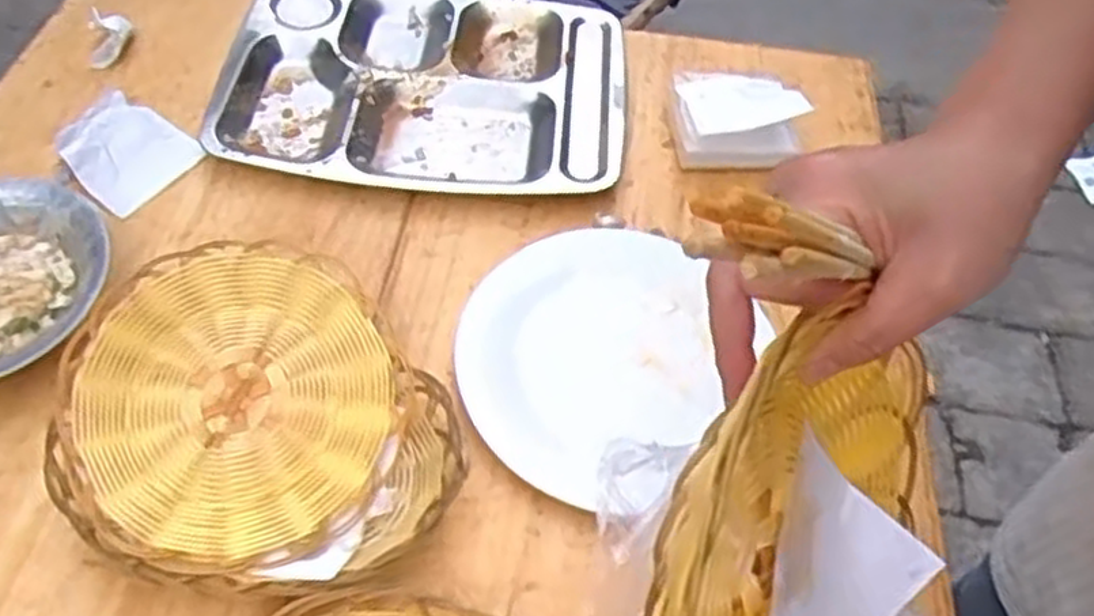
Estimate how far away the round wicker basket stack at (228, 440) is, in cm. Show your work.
Opposite edges: (45, 432), (461, 432)
Physical size ≈ 26.0 cm
Size in the image = 461 − 45 = 416 px
Focal length ≈ 950 px
Depth = focal length × physical size / size in the image = 950 × 26.0 / 416 = 59.4 cm
